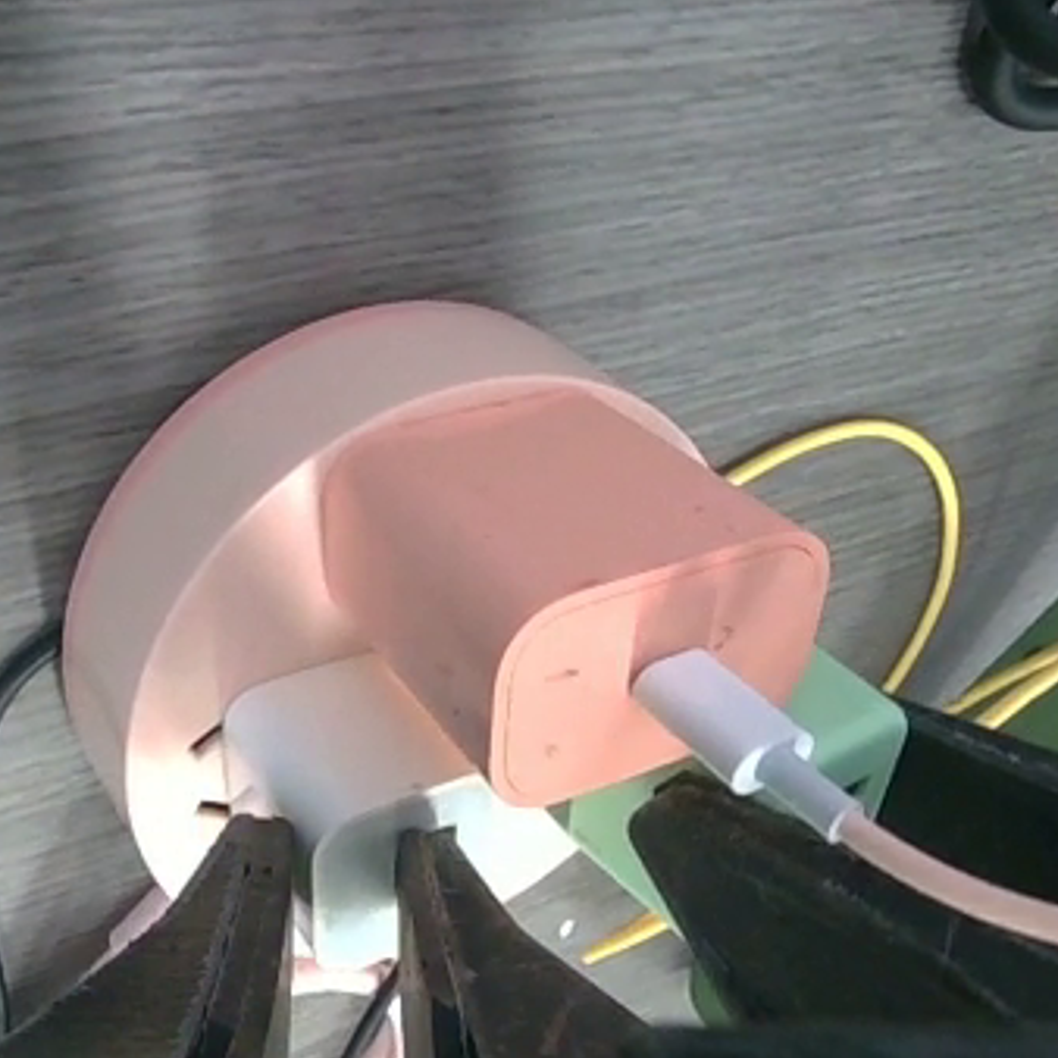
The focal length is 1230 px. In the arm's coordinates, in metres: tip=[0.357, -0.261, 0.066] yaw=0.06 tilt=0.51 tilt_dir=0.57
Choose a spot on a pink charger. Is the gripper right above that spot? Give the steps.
Pink charger: pixel (571, 574)
Spot straight below the gripper: (341, 839)
Error right in the picture ~ 0.017 m
Error up in the picture ~ 0.041 m
Picture right, in the arm's axes = (cos(yaw), sin(yaw)) = (cos(0.06), sin(0.06)) = (0.998, 0.060)
Picture up, in the arm's axes = (-sin(yaw), cos(yaw)) = (-0.060, 0.998)
Move = error right * picture right + error up * picture up = 0.017 * (0.998, 0.060) + 0.041 * (-0.060, 0.998) = (0.015, 0.042) m
Target = tip + move = (0.357, -0.261) + (0.015, 0.042) = (0.372, -0.219) m
Distance to move = sqrt(0.015**2 + 0.042**2) = 0.045 m
Lined up (within 0.02 m)? 0.045 >= 0.02, so no
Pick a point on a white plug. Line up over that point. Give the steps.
White plug: pixel (352, 752)
Spot straight below the gripper: (341, 839)
Error right in the picture ~ 0.004 m
Error up in the picture ~ 0.010 m
Picture right, in the arm's axes = (cos(yaw), sin(yaw)) = (cos(0.06), sin(0.06)) = (0.998, 0.060)
Picture up, in the arm's axes = (-sin(yaw), cos(yaw)) = (-0.060, 0.998)
Move = error right * picture right + error up * picture up = 0.004 * (0.998, 0.060) + 0.010 * (-0.060, 0.998) = (0.003, 0.010) m
Target = tip + move = (0.357, -0.261) + (0.003, 0.010) = (0.360, -0.251) m
Distance to move = sqrt(0.003**2 + 0.010**2) = 0.010 m
Lined up already (within 0.02 m)? 0.010 < 0.02, so yes
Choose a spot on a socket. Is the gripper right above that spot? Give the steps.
Socket: pixel (195, 527)
Spot straight below the gripper: (341, 839)
Error right in the picture ~ -0.005 m
Error up in the picture ~ 0.029 m
Picture right, in the arm's axes = (cos(yaw), sin(yaw)) = (cos(0.06), sin(0.06)) = (0.998, 0.060)
Picture up, in the arm's axes = (-sin(yaw), cos(yaw)) = (-0.060, 0.998)
Move = error right * picture right + error up * picture up = -0.005 * (0.998, 0.060) + 0.029 * (-0.060, 0.998) = (-0.007, 0.029) m
Target = tip + move = (0.357, -0.261) + (-0.007, 0.029) = (0.350, -0.232) m
Distance to move = sqrt((-0.007)**2 + 0.029**2) = 0.030 m
Lined up (within 0.02 m)? 0.030 >= 0.02, so no
